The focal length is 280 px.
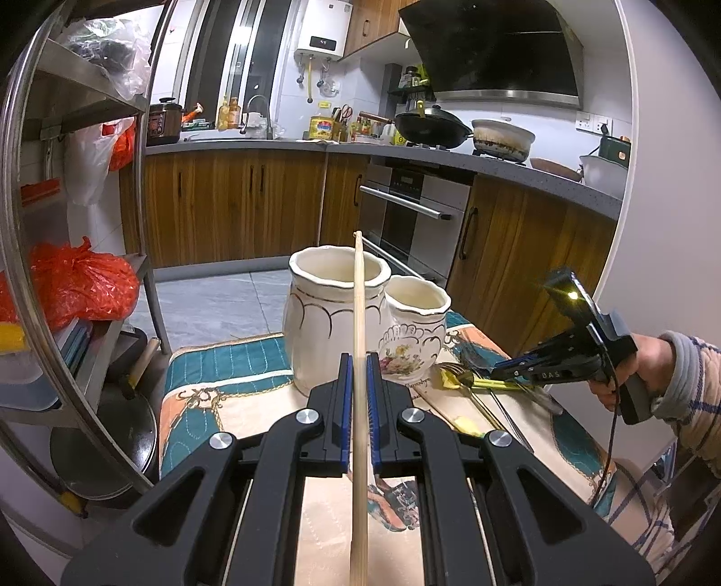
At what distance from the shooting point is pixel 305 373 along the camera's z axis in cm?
23.8

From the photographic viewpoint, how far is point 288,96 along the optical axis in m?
1.60

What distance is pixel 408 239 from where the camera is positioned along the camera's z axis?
0.94 metres

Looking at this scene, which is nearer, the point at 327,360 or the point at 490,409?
the point at 327,360

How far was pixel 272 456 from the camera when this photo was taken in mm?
61

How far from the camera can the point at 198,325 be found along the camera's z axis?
3.613 ft

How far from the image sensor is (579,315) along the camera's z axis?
196 millimetres

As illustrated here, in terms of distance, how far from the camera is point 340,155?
1.31 meters

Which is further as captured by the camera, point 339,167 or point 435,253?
point 339,167

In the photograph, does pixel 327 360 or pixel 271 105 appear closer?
pixel 327 360

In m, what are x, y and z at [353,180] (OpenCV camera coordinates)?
(-0.018, -0.548, 1.238)

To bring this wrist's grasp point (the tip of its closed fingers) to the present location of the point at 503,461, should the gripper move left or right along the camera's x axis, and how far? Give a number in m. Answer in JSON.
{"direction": "right", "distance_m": 0.037}

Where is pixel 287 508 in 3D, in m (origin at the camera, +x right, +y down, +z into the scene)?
(-0.015, 0.047, 0.046)

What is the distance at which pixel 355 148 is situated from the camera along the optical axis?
1.13m

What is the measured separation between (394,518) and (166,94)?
2109mm

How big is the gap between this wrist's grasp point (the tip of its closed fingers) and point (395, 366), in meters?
0.15

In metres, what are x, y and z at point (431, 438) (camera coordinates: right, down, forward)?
(0.020, 0.039, 0.067)

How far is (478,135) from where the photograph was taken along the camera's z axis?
801mm

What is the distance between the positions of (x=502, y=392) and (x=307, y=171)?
1.50 metres

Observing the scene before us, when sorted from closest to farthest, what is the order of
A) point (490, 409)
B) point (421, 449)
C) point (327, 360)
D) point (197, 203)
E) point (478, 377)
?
1. point (421, 449)
2. point (327, 360)
3. point (490, 409)
4. point (478, 377)
5. point (197, 203)

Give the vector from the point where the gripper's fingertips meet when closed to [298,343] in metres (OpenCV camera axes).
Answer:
(-0.047, 0.004, 0.091)

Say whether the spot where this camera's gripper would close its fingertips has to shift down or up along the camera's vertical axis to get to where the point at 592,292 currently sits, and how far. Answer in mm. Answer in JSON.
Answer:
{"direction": "up", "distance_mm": 41}

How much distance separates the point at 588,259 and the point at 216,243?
5.341 ft

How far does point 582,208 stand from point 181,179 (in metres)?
1.62

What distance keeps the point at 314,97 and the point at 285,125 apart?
311 millimetres

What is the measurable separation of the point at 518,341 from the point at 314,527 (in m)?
0.62

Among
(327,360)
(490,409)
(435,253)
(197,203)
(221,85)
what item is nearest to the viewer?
(327,360)
